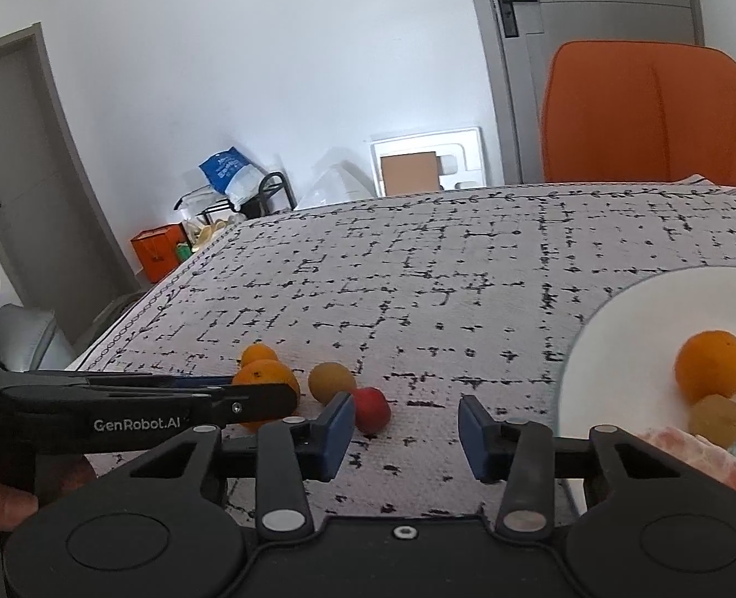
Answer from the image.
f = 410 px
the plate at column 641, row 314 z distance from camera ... 17.7 cm
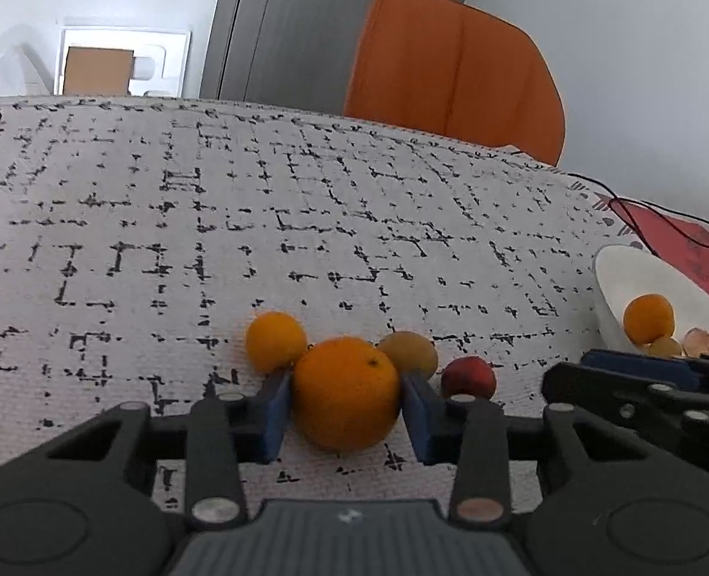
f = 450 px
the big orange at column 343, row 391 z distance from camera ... 14.1 cm
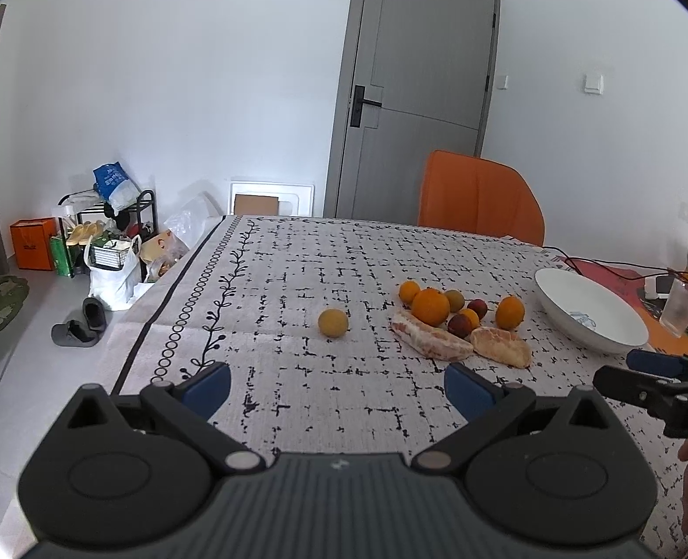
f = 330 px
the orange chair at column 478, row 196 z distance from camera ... 93.0 cm
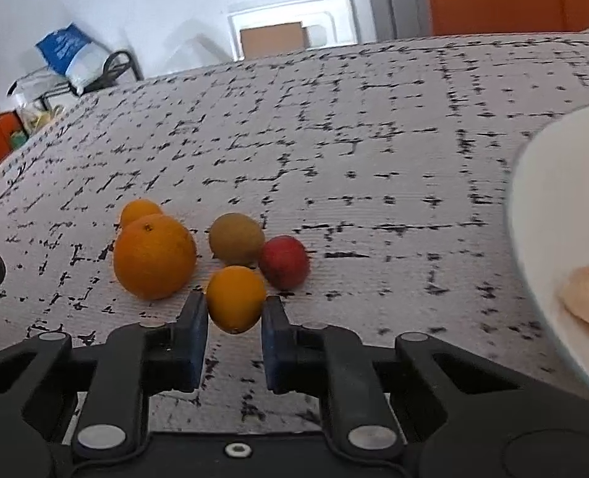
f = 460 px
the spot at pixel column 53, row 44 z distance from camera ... 159.0 cm
